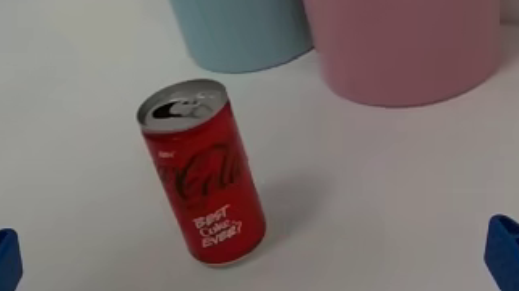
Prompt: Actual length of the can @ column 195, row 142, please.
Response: 0.111 m

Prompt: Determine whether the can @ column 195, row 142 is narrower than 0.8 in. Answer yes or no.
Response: no

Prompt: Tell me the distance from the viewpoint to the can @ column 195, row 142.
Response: 0.337 m

